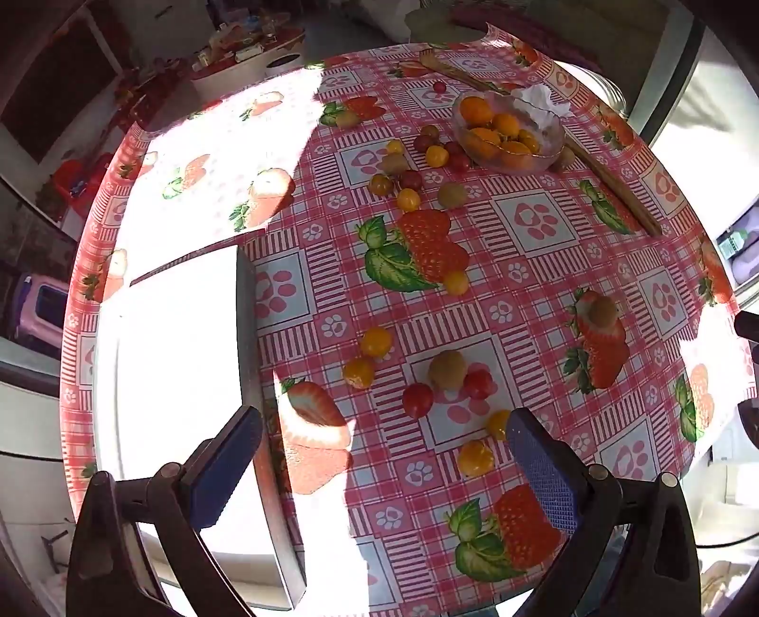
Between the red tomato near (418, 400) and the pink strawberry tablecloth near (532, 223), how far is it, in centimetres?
~19 cm
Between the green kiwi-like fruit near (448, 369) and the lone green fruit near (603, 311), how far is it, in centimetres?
~16 cm
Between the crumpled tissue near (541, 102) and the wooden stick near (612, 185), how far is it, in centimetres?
~14 cm
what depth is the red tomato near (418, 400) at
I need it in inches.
Approximately 7 in.
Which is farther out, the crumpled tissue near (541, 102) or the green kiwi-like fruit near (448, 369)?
Probably the crumpled tissue.
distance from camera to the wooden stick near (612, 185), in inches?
Roughly 9 in from the viewpoint.
